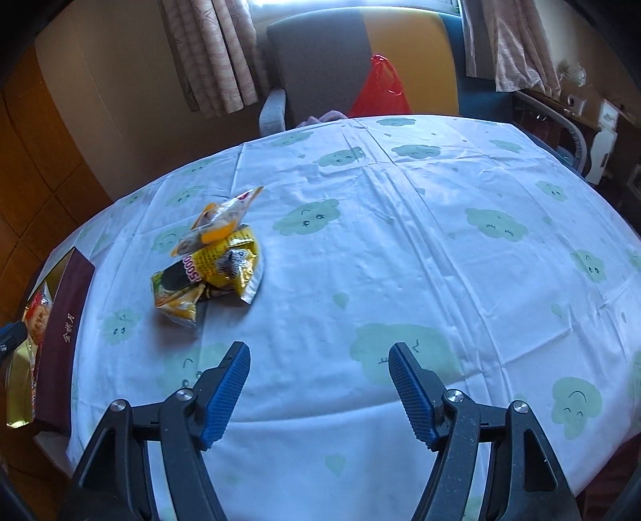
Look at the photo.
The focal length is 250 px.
**In this image, is the surface at x=412, y=349 over 0.25 m away from the camera? Yes or no?**
No

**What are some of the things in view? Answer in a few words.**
Table, tablecloth, snack packets, box, chair, curtains, red bag

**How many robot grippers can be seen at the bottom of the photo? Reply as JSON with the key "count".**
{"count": 2}

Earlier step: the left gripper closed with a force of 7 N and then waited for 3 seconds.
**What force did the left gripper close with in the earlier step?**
The left gripper closed with a force of 7 N.

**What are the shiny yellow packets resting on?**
The yellow packets are on the table covered with a white and green cloth.

**Which one is more in the foreground, the surface at x=319, y=211 or the red plastic bag at x=381, y=88? Answer in a sentence.**
Out of the surface at x=319, y=211 and the red plastic bag at x=381, y=88, closest to the camera is the surface at x=319, y=211.

